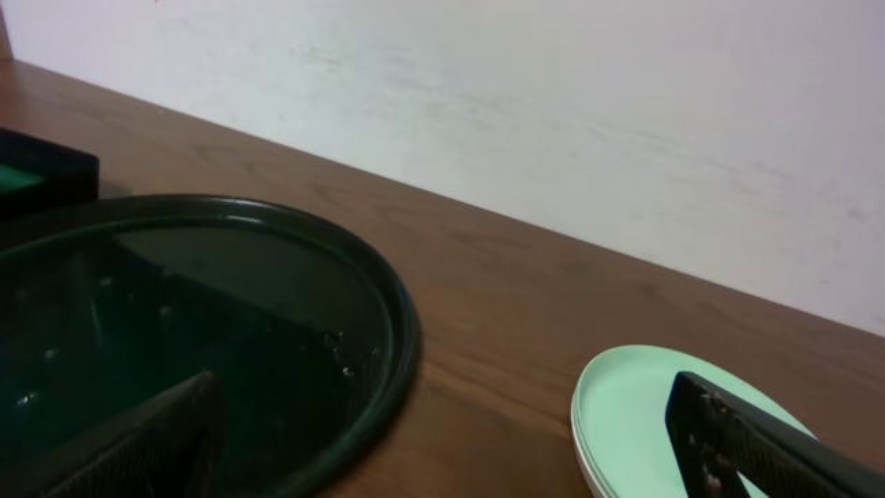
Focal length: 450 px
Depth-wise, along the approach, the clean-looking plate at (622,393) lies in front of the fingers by 0.20 metres.
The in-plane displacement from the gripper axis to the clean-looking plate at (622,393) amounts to 0.14 metres to the right and 0.18 metres down.
